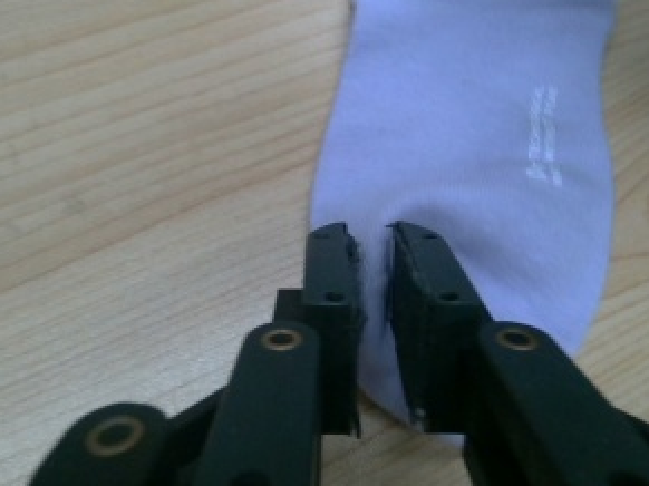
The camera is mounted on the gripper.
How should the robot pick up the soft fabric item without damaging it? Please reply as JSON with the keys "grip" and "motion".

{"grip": "pinch a fold of the fabric gently but firmly", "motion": "lift slowly straight up so it doesn't snag or slip"}

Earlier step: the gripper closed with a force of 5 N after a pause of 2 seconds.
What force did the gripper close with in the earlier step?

5 N

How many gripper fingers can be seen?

Two fingers

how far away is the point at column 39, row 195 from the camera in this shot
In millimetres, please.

126 mm

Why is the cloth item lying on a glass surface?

It's actually lying on a surface with a light wood grain, not glass.

